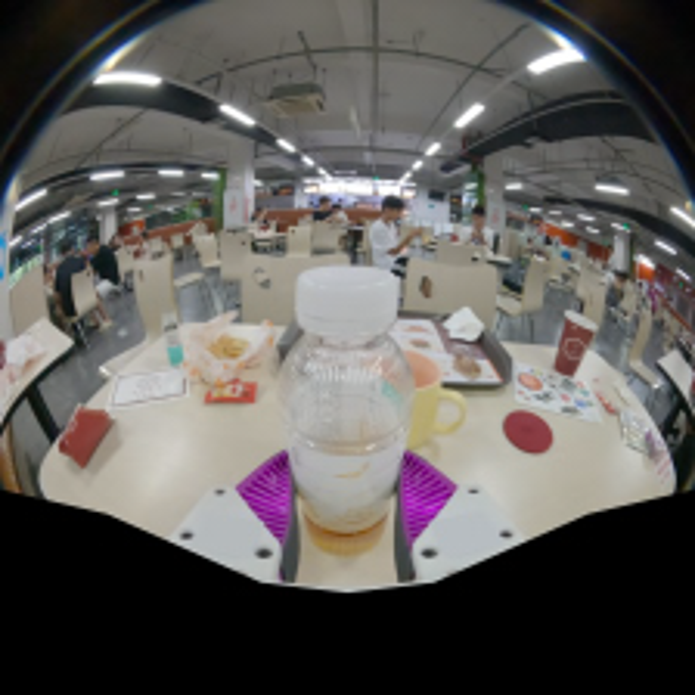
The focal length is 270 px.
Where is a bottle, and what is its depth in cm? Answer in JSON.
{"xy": [345, 386], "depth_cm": 8.7}
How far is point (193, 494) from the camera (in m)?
0.222
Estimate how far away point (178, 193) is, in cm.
572.5
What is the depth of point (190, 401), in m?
0.359
